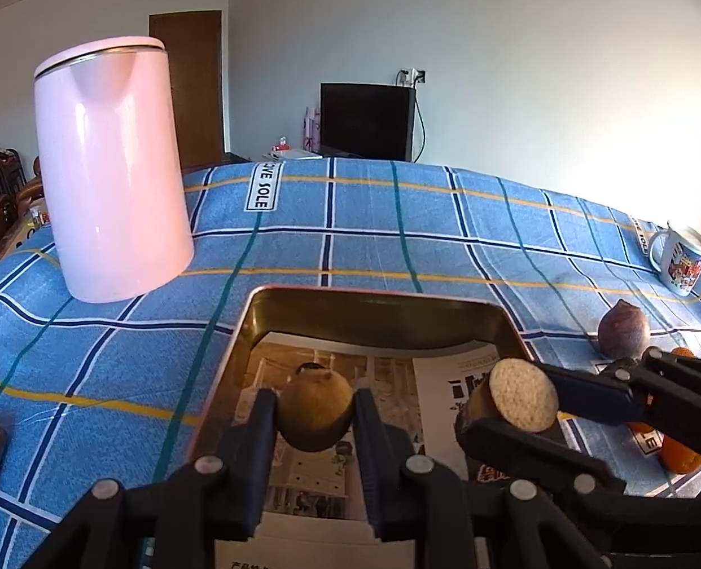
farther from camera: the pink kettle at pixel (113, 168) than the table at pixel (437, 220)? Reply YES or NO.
NO
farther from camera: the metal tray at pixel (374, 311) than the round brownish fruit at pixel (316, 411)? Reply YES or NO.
YES
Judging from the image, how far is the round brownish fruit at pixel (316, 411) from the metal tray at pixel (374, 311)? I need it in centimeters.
I'd say 10.5 cm.
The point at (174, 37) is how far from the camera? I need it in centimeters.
Roughly 286.7 cm.
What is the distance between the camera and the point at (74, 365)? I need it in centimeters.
I'd say 16.9 cm.
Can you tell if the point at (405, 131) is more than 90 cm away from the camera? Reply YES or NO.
YES
